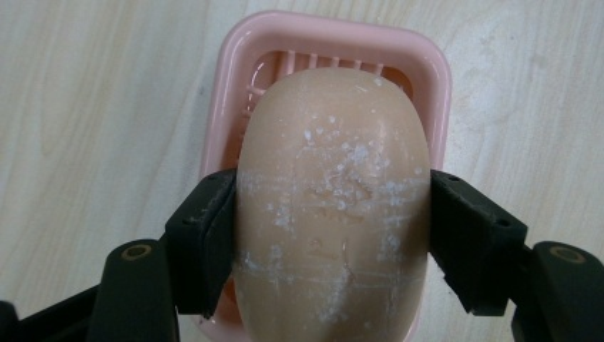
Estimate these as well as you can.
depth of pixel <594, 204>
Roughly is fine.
about 142 millimeters
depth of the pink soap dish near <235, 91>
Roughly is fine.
about 113 millimeters
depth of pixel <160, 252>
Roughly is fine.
about 65 millimeters
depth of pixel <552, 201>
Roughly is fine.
about 142 millimeters
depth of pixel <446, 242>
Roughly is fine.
about 81 millimeters
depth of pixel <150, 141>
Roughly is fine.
about 142 millimeters
